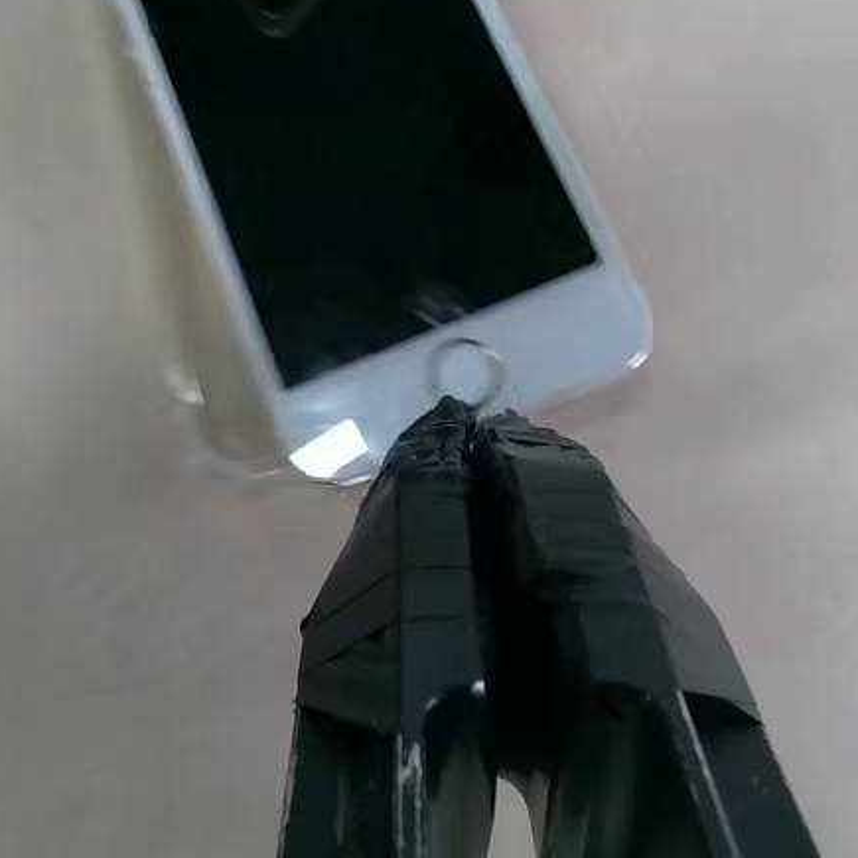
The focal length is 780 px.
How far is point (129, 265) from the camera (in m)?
0.124
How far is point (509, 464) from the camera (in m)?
0.077
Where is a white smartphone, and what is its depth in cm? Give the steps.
Location: (354, 310)
Endpoints: (191, 206), (532, 77)
Apparent size = sqrt((532 - 191)^2 + (206 - 77)^2) = 365 px
Real size: about 6.0 cm
Distance = focal length * real size / apparent size = 780 * 6.0 / 365 = 12.8 cm
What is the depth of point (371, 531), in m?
0.071
